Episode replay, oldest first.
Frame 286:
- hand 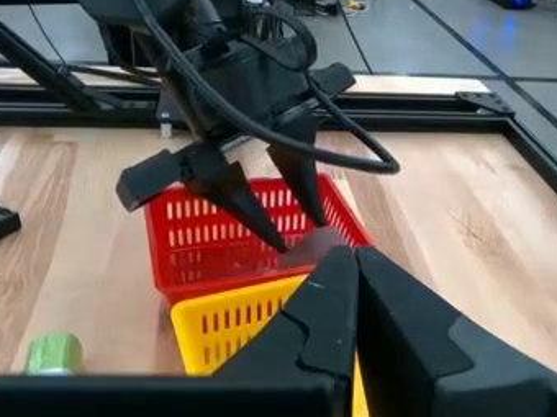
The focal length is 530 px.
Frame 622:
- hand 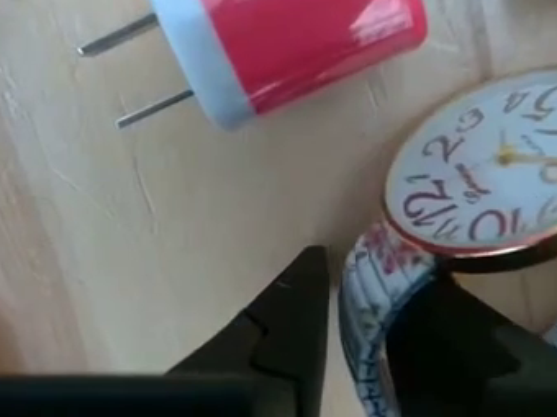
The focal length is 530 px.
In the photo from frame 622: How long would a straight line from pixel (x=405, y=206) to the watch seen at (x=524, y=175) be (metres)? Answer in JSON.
{"value_m": 0.019}
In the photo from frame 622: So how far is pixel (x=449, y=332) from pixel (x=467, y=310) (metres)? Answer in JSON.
{"value_m": 0.008}
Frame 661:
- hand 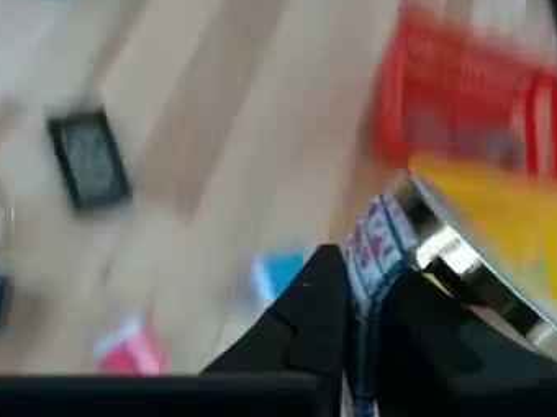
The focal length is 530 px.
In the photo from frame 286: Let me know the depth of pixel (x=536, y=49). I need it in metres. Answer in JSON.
{"value_m": 3.664}
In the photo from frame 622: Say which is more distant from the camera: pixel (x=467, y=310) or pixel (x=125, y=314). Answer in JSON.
{"value": "pixel (x=125, y=314)"}
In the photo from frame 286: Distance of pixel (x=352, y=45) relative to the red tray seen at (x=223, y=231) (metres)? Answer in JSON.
{"value_m": 3.151}
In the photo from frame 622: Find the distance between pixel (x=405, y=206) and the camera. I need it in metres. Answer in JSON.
{"value_m": 0.085}
